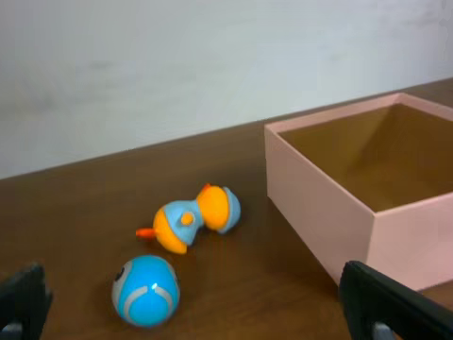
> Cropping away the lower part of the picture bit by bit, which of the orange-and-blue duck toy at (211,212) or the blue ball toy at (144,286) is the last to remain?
the orange-and-blue duck toy
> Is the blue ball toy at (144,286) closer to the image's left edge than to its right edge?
yes
